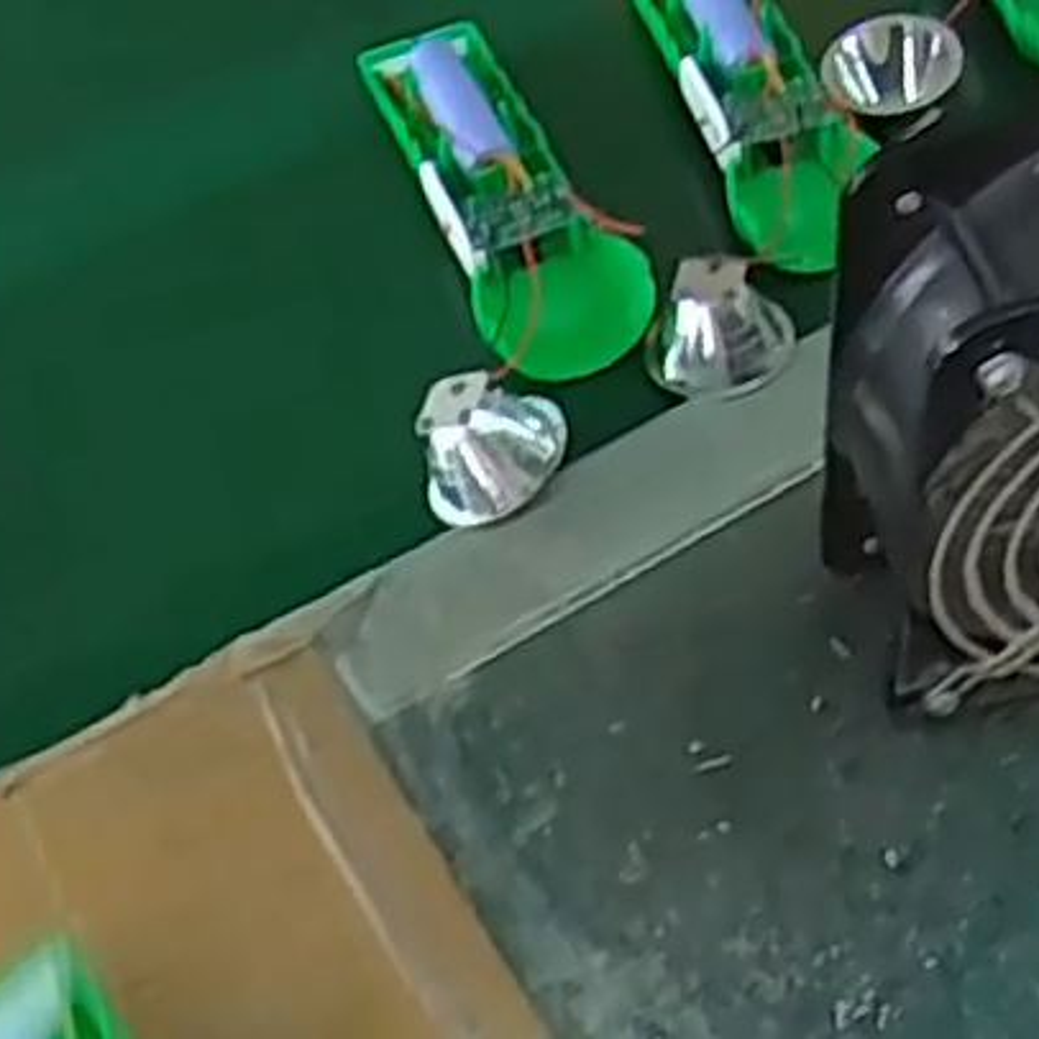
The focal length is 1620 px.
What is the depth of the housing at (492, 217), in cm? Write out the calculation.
Edge pixels: (442, 27), (599, 372)
Real span ≈ 11.5 cm
Span in the image = sqrt((599 - 442)^2 + (372 - 27)^2) = 379 px
Depth = focal length * real span / span in the image = 1620 * 11.5 / 379 = 49.2 cm
